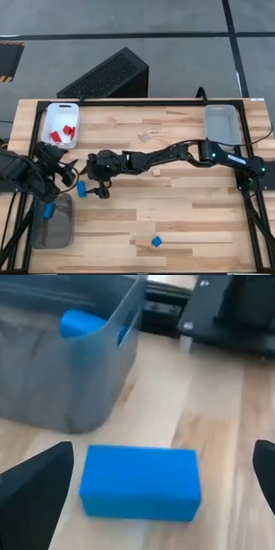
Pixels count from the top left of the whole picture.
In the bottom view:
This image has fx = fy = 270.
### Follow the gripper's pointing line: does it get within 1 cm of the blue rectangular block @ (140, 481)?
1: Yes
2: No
2

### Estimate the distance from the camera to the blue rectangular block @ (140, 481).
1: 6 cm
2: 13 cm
2

